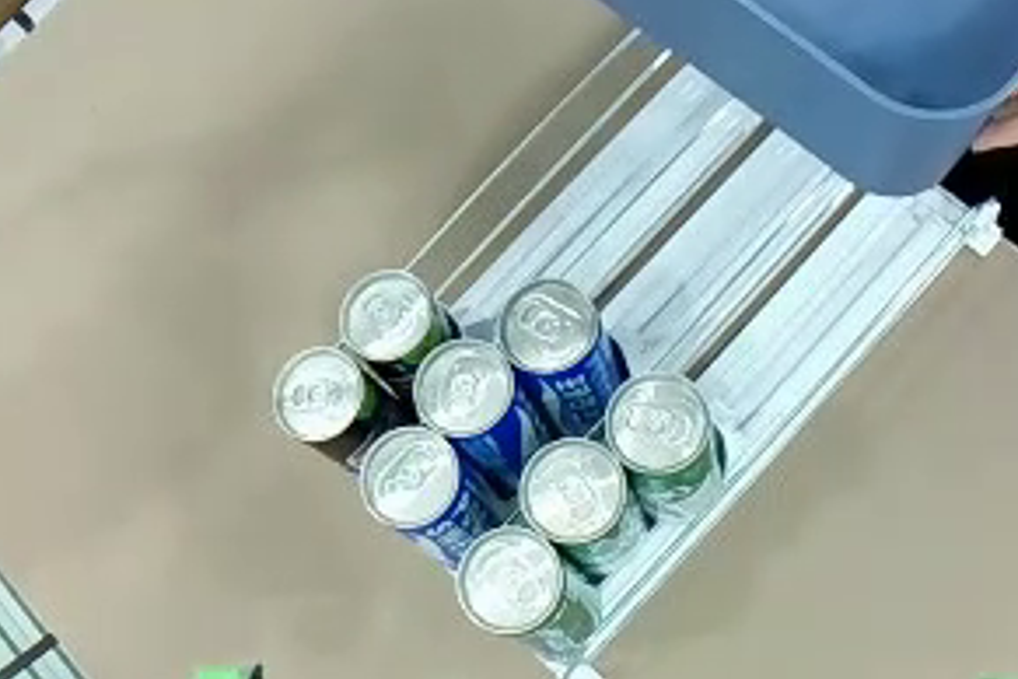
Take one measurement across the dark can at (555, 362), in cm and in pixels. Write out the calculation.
Real size ≈ 4.7 cm
Edges: (527, 379), (608, 331)
Size in pixels = √((608 - 527)² + (379 - 331)²) = 94 px
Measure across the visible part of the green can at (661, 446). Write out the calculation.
Real size ≈ 4.5 cm
Edges: (627, 464), (712, 422)
Size in pixels = √((712 - 627)² + (464 - 422)²) = 95 px
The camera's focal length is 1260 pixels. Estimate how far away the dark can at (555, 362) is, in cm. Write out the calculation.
Depth = focal length × real size / size in pixels = 1260 × 4.7 / 94 = 63.0 cm
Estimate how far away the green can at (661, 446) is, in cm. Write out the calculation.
Depth = focal length × real size / size in pixels = 1260 × 4.5 / 95 = 59.7 cm
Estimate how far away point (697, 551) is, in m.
0.726
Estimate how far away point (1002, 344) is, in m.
0.734
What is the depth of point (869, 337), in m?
0.742
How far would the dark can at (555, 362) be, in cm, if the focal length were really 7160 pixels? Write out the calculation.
Depth = focal length × real size / size in pixels = 7160 × 4.7 / 94 = 358.0 cm
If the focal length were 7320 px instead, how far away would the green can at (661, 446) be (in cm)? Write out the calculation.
Depth = focal length × real size / size in pixels = 7320 × 4.5 / 95 = 346.7 cm
